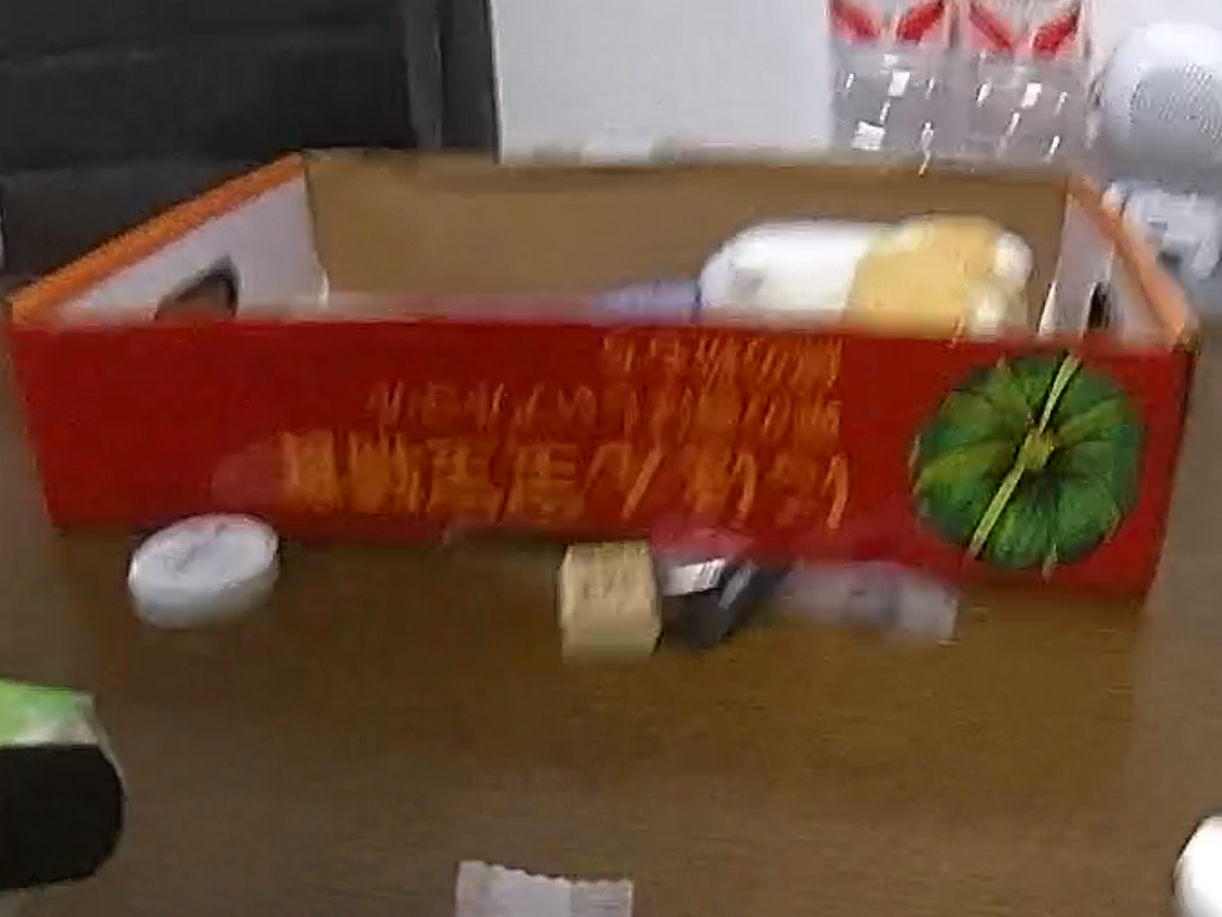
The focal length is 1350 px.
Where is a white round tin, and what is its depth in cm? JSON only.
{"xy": [203, 568], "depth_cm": 35.6}
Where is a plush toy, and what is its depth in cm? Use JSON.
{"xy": [868, 279], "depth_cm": 42.2}
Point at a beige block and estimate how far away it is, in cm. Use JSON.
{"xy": [610, 599], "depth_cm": 32.2}
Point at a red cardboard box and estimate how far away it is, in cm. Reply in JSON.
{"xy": [597, 451], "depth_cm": 34.3}
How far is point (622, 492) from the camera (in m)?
0.348
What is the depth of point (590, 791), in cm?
27.6
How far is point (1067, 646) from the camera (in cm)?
30.8
